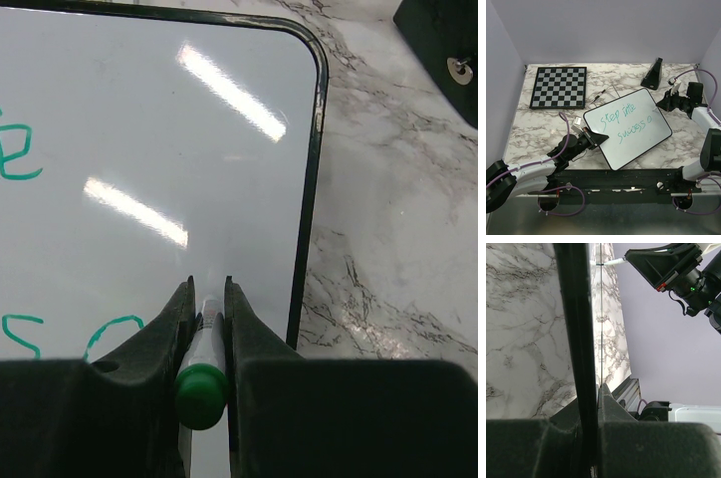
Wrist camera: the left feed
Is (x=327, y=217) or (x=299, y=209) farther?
(x=327, y=217)

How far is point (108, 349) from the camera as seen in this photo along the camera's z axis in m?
0.205

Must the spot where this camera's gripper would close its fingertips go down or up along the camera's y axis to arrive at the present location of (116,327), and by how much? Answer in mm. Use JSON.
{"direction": "down", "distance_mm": 26}

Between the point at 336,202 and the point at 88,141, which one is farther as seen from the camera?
the point at 336,202

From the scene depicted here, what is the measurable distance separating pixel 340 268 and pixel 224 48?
0.486 ft

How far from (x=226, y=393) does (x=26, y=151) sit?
169 millimetres

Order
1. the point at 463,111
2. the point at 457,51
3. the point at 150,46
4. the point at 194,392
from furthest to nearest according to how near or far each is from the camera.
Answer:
1. the point at 463,111
2. the point at 457,51
3. the point at 150,46
4. the point at 194,392

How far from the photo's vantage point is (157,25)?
0.181 m

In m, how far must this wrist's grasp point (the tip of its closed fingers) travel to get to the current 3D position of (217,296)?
0.053

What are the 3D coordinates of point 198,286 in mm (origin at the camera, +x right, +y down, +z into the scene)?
(-21, 24, 201)

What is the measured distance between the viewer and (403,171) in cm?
25.9

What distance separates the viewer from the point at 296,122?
0.190 m

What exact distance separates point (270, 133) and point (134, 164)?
68mm

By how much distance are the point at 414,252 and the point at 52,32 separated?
235 millimetres

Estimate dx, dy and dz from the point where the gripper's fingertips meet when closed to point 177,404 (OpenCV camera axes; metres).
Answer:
(-0.002, 0.012, -0.072)

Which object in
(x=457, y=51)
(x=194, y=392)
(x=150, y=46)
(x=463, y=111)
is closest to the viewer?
(x=194, y=392)

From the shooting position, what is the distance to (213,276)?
200 millimetres

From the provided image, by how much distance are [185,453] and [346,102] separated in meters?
0.247

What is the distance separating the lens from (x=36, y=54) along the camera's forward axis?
0.183 m

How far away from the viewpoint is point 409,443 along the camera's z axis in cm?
3.0

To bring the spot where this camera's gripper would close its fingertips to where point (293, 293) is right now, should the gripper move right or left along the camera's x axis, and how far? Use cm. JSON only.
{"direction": "right", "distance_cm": 3.8}

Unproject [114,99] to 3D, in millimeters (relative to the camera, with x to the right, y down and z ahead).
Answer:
(-60, -67, 187)

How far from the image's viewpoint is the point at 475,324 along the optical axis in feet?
0.765

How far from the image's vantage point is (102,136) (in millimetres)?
189

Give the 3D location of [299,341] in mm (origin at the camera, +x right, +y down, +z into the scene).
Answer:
(38, 65, 250)

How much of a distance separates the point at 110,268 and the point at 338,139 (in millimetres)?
174
